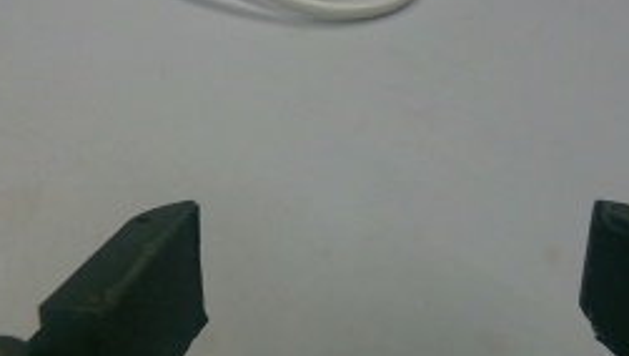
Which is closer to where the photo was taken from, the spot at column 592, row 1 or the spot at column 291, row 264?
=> the spot at column 291, row 264
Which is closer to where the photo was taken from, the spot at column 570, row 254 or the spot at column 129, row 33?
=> the spot at column 570, row 254
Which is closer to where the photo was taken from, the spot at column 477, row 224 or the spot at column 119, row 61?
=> the spot at column 477, row 224
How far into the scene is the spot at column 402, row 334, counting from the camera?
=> approximately 16.7 centimeters
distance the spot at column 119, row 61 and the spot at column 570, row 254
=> approximately 20.2 centimeters
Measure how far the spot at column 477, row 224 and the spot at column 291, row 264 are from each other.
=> approximately 6.9 centimeters
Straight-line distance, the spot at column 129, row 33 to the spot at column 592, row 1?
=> approximately 24.2 centimeters
